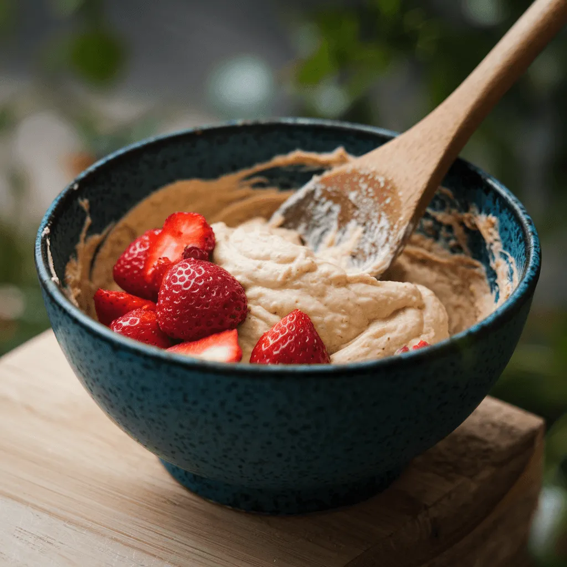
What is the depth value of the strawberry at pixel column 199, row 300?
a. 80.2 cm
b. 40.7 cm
b.

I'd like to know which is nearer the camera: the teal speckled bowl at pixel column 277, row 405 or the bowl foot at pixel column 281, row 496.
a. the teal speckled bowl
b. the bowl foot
a.

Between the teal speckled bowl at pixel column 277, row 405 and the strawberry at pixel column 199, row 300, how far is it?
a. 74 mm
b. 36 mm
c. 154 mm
a.

